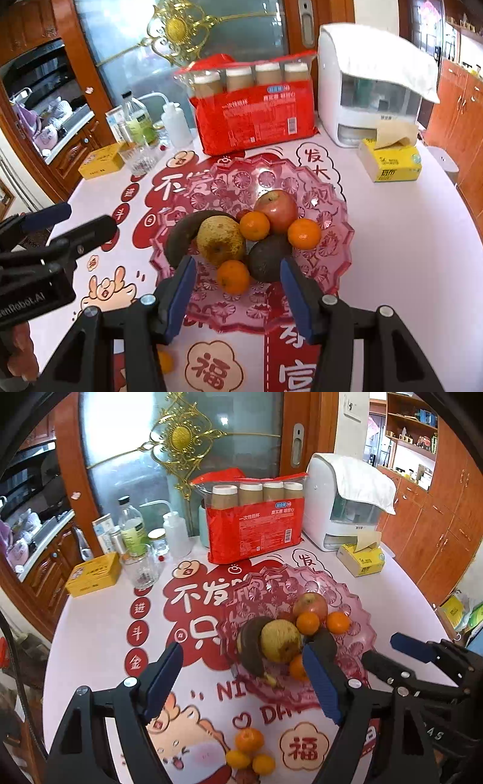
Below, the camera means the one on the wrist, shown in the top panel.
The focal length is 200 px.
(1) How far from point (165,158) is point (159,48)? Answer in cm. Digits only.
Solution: 34.9
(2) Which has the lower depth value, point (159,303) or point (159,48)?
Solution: point (159,303)
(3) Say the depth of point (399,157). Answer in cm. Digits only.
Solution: 32.6
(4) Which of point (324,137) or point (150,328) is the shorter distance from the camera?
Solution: point (150,328)
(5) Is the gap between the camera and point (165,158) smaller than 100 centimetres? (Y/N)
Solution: Y
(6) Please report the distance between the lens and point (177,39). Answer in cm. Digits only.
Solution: 42.3
